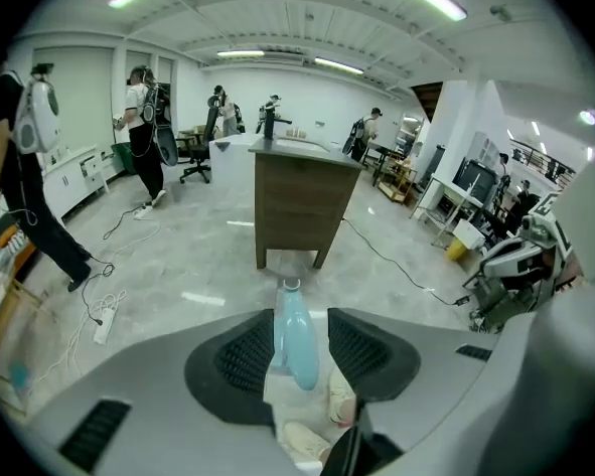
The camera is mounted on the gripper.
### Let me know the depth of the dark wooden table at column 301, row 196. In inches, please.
27.4 in

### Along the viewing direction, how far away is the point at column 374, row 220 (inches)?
70.4 in

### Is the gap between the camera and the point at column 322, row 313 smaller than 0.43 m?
no

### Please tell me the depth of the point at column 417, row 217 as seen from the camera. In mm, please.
2159 mm

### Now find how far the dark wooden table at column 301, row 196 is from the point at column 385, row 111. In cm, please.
566.6 cm

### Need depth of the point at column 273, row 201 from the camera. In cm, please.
69.3 cm

